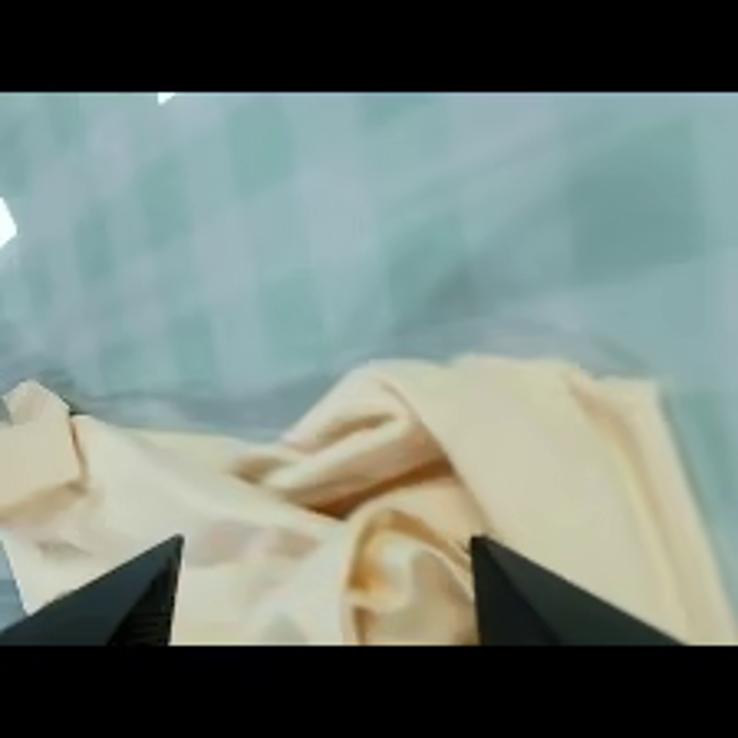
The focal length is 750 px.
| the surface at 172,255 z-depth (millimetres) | 395 |
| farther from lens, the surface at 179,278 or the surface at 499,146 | surface at 179,278 |
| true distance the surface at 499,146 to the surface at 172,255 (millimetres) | 196 |
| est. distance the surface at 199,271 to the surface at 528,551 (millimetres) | 219 |
